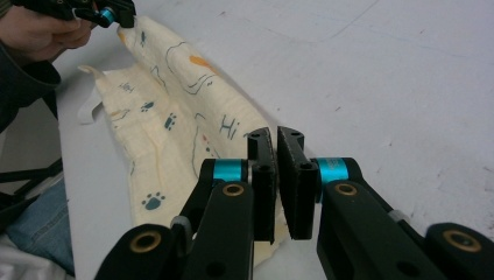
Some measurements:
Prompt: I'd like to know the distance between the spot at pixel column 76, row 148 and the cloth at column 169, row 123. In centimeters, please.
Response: around 13.0 centimeters

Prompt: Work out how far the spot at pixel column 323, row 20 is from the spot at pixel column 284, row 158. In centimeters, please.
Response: around 19.2 centimeters

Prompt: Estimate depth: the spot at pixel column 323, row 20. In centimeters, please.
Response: around 23.5 centimeters

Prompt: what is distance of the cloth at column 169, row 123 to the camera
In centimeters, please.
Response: around 23.8 centimeters

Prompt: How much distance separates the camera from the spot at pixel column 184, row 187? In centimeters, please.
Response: around 19.0 centimeters

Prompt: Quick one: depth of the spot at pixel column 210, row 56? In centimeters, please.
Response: around 27.4 centimeters

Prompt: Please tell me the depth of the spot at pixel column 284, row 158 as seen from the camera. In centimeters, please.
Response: around 9.5 centimeters

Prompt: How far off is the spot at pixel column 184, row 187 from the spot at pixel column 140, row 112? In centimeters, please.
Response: around 11.8 centimeters

